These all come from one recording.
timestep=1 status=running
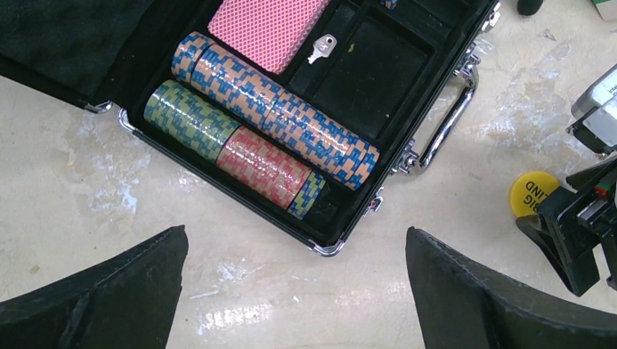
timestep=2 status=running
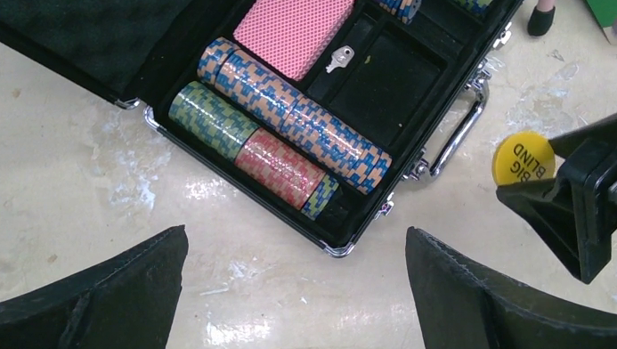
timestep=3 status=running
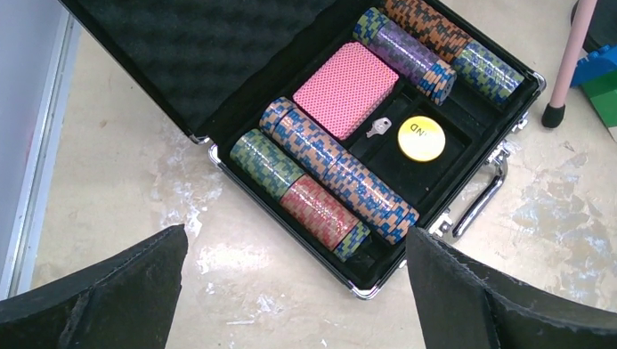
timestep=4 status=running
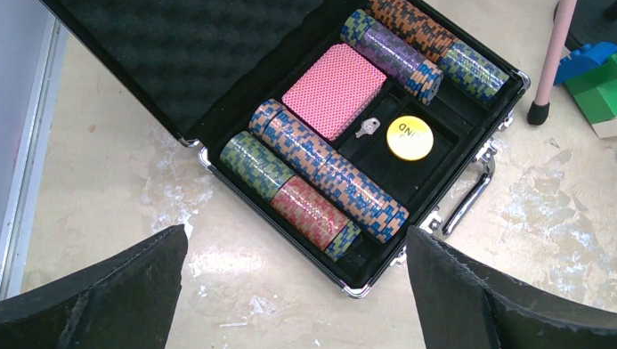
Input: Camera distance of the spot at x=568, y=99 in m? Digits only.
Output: 0.435
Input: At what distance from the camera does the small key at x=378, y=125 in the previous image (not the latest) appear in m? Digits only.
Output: 0.407
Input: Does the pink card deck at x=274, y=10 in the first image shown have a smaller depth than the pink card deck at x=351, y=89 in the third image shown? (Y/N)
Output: Y
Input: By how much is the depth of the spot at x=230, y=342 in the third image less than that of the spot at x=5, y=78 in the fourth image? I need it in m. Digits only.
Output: 0.071
